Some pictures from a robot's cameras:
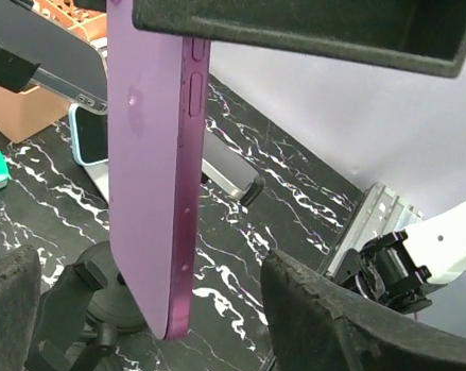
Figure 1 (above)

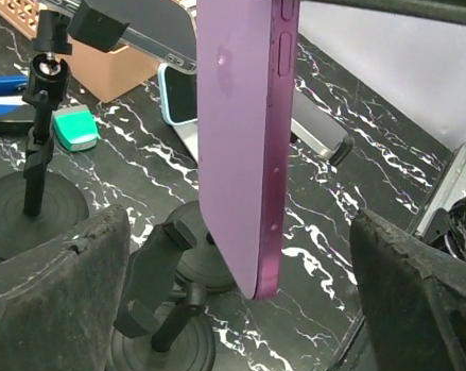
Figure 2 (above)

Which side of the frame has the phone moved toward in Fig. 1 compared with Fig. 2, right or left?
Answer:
left
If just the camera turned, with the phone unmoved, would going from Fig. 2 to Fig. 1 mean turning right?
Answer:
yes
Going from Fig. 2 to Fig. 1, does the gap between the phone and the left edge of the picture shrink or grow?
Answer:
shrink
